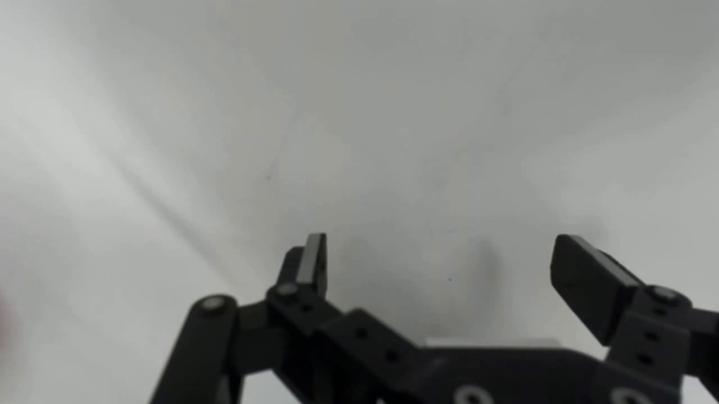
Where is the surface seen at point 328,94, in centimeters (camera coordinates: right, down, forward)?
(-1.3, -4.3, 16.2)

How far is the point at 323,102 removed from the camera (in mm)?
163

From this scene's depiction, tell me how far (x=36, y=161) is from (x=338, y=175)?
136 mm

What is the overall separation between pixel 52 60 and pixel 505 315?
228 mm

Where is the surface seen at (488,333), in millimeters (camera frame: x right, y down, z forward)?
(66, 67, 213)

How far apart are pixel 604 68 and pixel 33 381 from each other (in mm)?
350

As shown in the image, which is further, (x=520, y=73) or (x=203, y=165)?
(x=203, y=165)

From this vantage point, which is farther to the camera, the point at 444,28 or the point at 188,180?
the point at 188,180

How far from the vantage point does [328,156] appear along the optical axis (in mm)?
174

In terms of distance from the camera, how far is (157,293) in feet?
0.709

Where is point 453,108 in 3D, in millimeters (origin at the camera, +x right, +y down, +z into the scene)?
(36, -38, 161)

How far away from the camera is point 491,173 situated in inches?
6.79

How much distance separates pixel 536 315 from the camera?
0.205 meters

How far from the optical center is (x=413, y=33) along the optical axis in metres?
0.149

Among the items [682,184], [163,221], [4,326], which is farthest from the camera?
[4,326]

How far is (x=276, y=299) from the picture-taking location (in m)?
0.112

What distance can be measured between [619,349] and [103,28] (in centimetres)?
19.3

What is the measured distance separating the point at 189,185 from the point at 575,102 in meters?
0.164

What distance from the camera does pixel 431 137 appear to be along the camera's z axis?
0.548ft

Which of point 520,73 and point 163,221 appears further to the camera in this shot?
point 163,221

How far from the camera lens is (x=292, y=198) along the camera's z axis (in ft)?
0.606

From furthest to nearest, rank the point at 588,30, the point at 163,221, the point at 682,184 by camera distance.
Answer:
the point at 163,221, the point at 682,184, the point at 588,30

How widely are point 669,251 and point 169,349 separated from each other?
259mm
